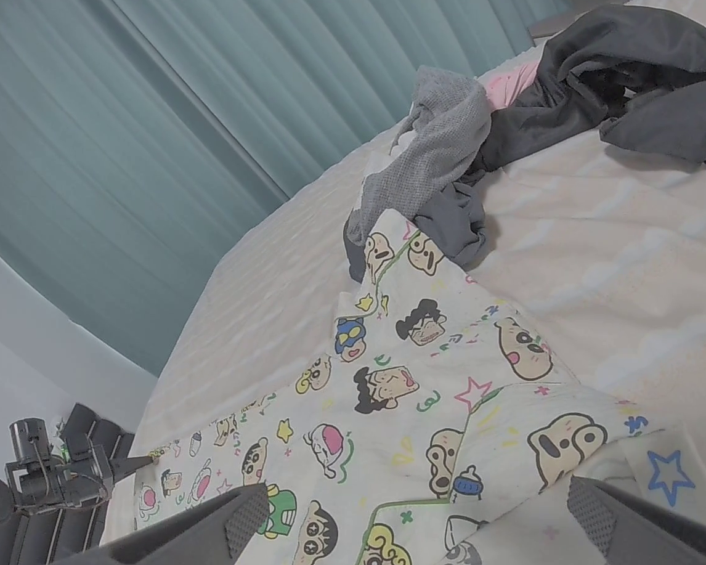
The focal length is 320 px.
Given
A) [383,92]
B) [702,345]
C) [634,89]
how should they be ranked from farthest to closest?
[383,92] → [634,89] → [702,345]

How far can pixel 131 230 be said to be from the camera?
155.2 centimetres

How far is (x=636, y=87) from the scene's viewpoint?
0.23 metres

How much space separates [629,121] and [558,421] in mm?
290

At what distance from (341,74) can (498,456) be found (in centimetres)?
142.9

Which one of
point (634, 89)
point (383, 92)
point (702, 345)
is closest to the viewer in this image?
point (702, 345)

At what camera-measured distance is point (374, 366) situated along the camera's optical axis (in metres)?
0.27

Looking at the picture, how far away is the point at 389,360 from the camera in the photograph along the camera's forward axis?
0.860 ft

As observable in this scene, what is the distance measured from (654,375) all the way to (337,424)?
231 millimetres

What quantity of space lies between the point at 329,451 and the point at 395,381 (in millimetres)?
79

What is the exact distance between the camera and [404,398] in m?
0.23

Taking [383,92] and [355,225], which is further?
[383,92]

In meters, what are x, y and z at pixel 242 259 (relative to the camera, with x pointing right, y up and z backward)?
(-0.354, 0.078, -1.022)

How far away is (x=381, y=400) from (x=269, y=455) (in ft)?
0.45

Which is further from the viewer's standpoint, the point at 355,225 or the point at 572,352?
the point at 355,225

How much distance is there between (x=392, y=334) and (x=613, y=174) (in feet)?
0.85

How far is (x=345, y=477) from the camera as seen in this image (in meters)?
0.21

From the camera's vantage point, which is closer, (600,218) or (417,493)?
(417,493)

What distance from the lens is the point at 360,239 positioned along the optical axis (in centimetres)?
40.6

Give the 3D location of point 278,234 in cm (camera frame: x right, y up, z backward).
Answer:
(-21.0, 13.5, -90.2)

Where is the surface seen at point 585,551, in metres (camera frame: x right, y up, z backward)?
(0.101, -0.119, -0.086)

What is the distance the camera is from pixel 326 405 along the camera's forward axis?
27.4cm

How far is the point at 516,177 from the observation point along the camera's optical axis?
0.34 meters
